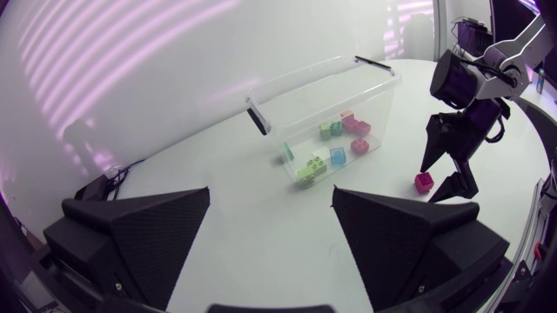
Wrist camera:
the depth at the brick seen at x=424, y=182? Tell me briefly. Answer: The estimated depth of the brick seen at x=424, y=182 from the camera is 28.8 centimeters.
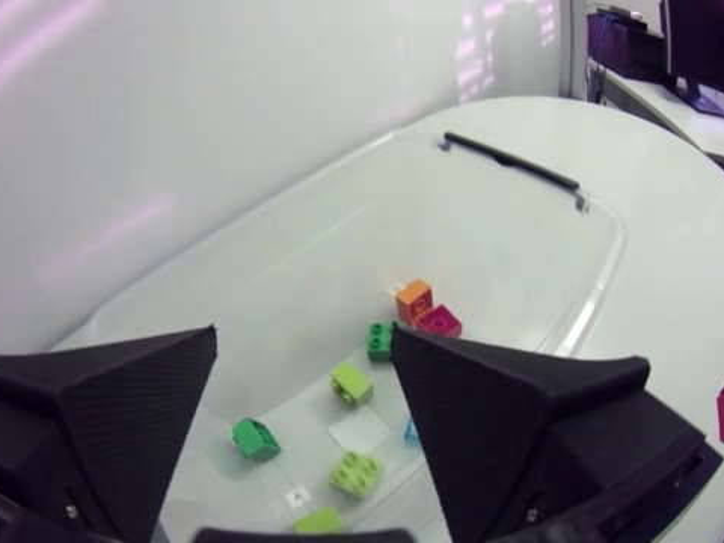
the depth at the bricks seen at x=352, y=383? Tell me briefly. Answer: The estimated depth of the bricks seen at x=352, y=383 from the camera is 26.9 centimeters.
